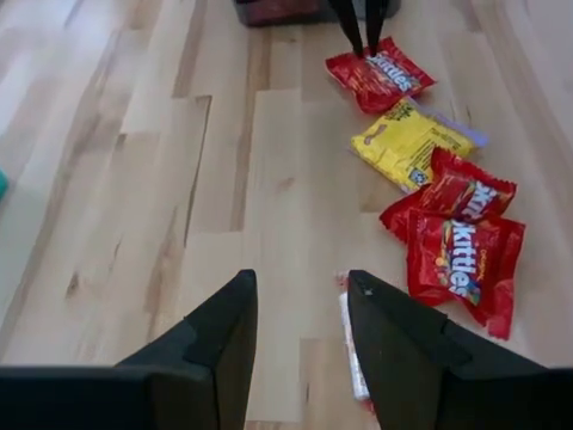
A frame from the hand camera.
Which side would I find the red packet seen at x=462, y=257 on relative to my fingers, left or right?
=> Right.
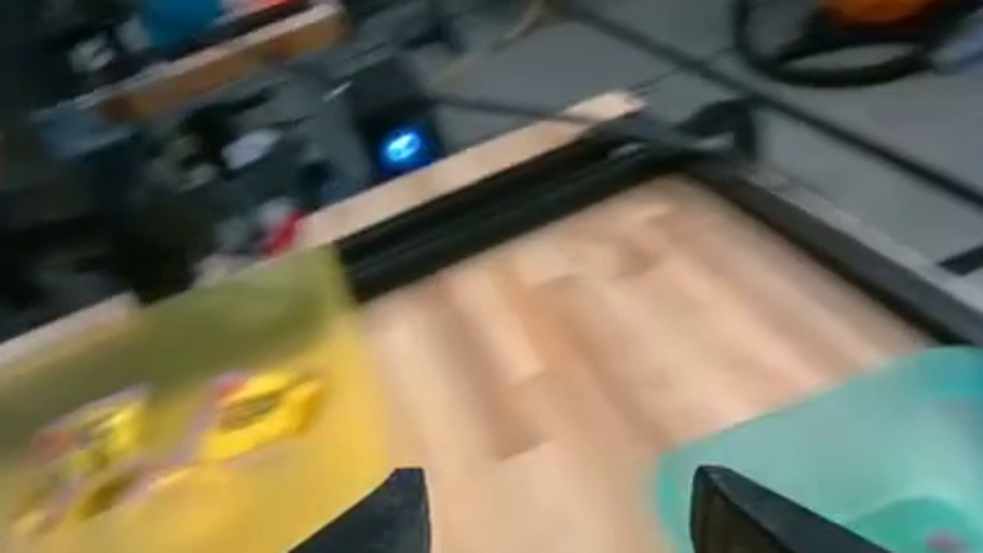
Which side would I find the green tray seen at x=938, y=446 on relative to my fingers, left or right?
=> Right.
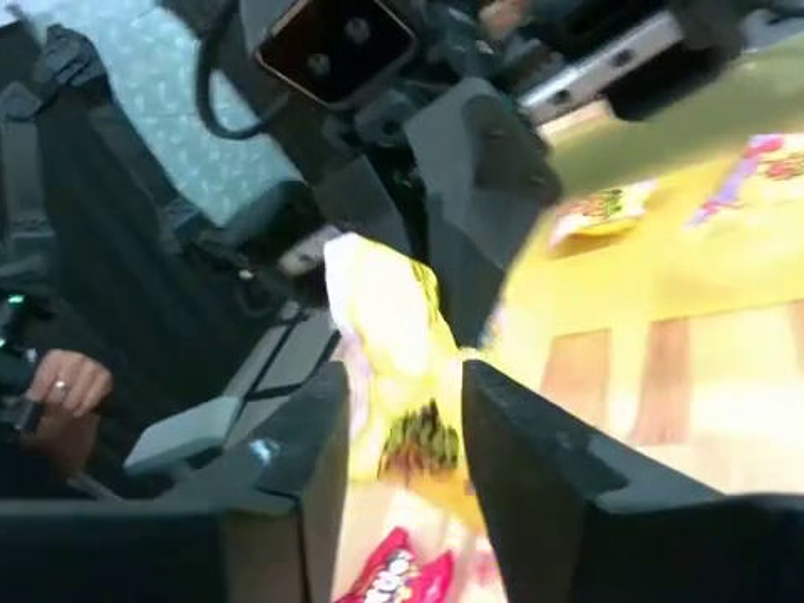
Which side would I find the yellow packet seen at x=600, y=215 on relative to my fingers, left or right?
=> Right.
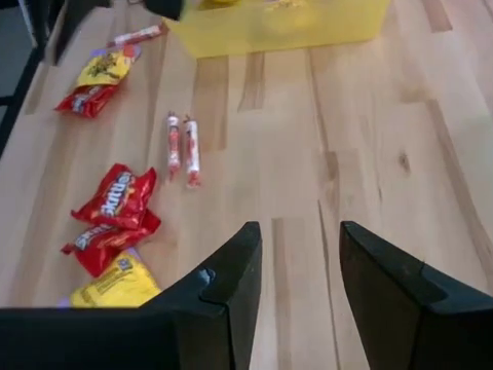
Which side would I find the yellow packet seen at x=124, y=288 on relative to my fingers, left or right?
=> Left.
